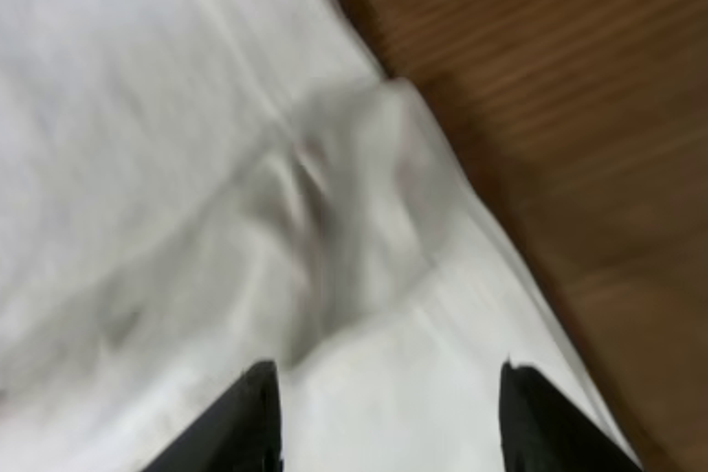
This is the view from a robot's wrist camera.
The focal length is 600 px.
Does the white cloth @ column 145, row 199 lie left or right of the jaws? left
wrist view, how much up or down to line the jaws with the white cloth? 0.003 m up
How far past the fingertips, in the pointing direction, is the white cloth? 0.060 m
